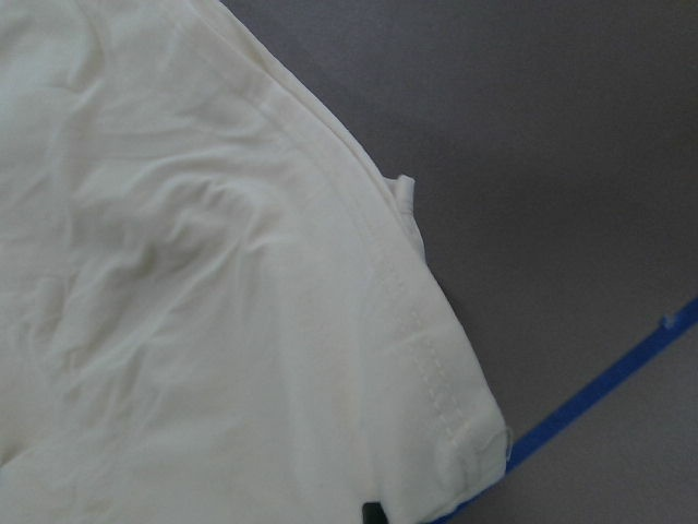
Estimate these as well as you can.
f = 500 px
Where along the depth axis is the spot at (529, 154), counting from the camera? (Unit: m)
The camera is 0.281 m from the spot at (529, 154).
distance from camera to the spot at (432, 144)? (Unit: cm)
Estimated at 29.0 cm.
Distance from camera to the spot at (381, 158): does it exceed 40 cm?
no
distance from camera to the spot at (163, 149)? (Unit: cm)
About 30.9 cm from the camera.
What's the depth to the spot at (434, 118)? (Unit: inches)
The depth is 11.5 in.
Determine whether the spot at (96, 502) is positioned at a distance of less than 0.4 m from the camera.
yes
